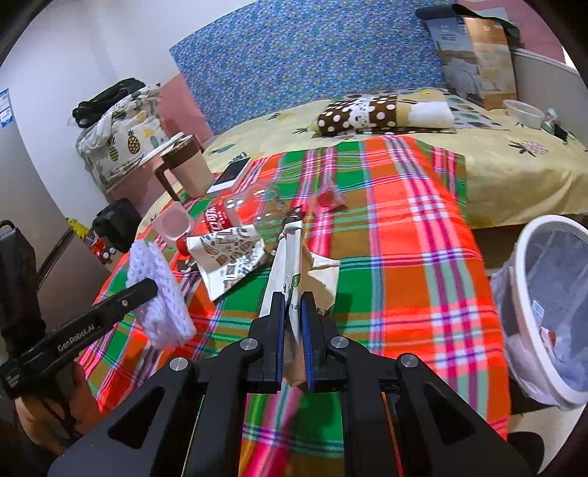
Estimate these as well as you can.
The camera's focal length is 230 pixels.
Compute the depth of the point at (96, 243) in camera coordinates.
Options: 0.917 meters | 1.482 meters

0.917 meters

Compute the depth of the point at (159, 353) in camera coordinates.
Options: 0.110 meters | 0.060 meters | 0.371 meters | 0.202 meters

0.202 meters

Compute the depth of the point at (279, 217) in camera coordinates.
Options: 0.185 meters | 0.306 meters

0.306 meters

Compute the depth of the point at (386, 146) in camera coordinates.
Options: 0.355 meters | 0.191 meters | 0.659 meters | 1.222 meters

0.355 meters

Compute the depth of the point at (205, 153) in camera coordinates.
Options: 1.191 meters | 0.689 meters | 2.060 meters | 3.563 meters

1.191 meters

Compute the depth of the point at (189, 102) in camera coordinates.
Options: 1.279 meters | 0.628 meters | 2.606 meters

1.279 meters

